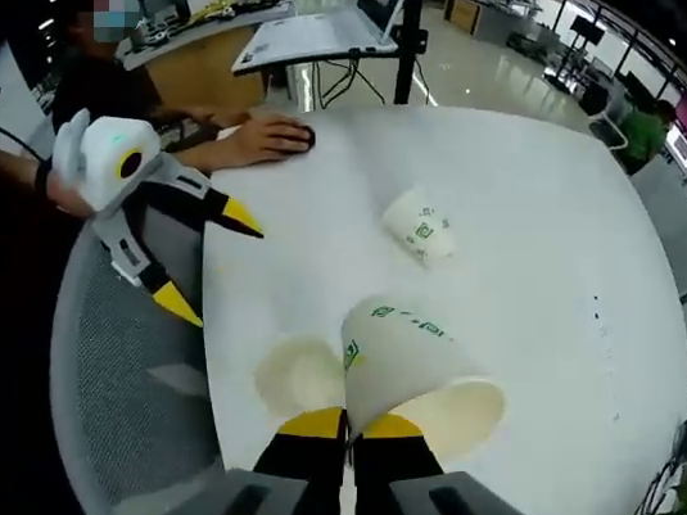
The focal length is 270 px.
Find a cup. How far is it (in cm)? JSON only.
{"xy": [411, 217], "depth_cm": 29.9}
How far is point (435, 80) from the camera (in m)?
1.738
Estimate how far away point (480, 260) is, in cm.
34.5
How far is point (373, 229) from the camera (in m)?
0.356
